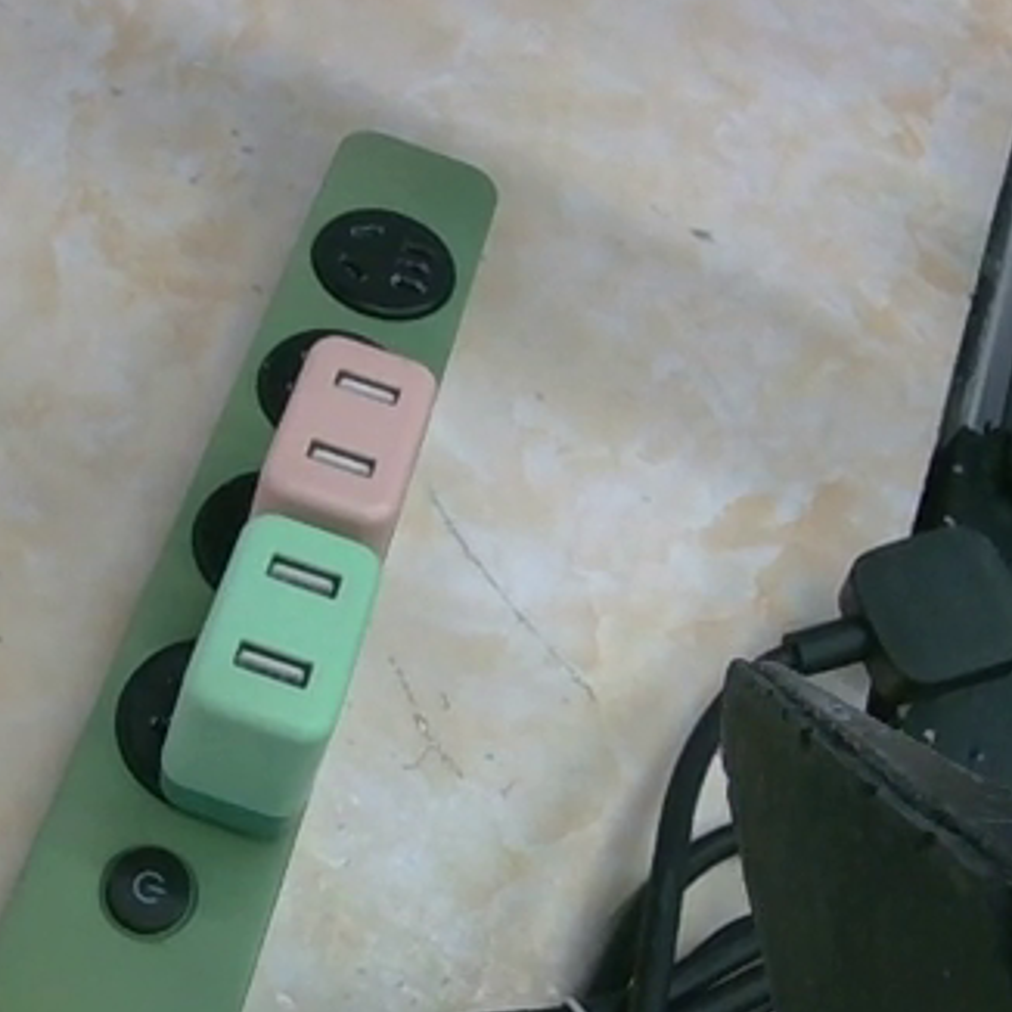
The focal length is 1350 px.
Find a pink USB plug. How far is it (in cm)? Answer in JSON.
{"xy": [346, 445], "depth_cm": 24.5}
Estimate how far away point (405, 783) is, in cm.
29.5
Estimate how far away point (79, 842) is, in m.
0.245
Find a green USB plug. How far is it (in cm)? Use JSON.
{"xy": [280, 637], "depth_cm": 22.0}
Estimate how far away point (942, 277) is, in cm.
42.4
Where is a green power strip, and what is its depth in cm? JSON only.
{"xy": [144, 895], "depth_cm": 24.0}
